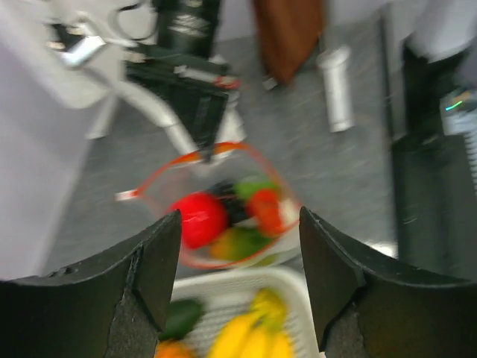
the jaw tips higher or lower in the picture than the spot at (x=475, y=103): Lower.
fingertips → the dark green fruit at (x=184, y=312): 36.3 centimetres.
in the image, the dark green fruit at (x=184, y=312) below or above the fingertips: Below.
